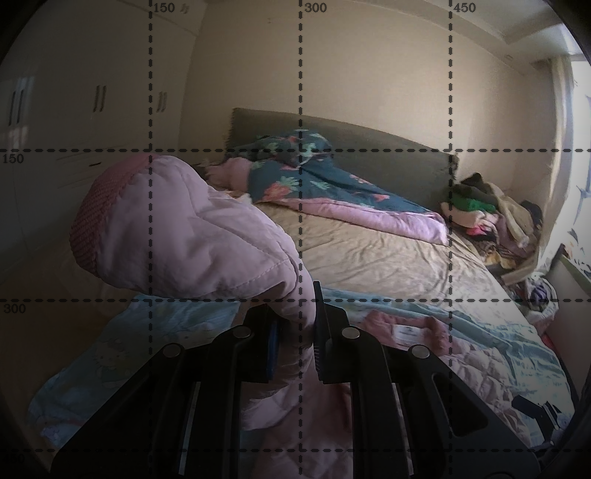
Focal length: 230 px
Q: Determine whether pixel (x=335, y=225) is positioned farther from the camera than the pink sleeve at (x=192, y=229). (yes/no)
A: Yes.
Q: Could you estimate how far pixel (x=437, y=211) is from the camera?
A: 5.8 feet.
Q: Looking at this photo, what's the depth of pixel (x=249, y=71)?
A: 6.1 feet.
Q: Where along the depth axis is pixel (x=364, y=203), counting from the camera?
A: 4.0 feet.
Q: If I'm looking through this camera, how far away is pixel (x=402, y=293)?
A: 2.2 feet.
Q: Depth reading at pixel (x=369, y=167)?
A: 5.9 feet.
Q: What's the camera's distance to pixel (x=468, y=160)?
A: 5.8 feet.
